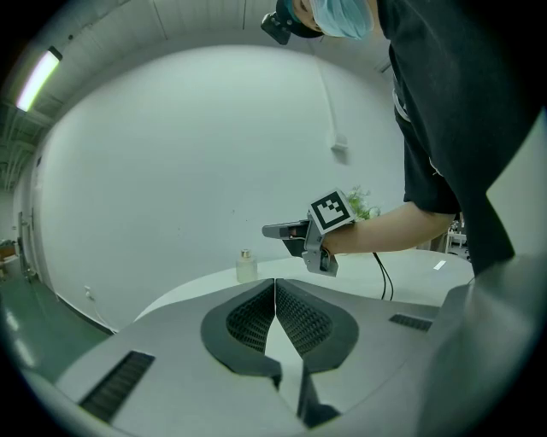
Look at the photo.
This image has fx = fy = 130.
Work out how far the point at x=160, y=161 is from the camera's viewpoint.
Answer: 45.8 centimeters
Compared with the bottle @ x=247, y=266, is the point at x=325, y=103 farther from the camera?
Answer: yes
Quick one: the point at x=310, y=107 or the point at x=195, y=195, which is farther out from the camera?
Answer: the point at x=310, y=107
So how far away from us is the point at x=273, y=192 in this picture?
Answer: 56.0 centimeters
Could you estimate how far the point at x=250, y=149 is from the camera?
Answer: 53.9 centimeters
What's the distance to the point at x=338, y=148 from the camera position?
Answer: 58.7 centimeters
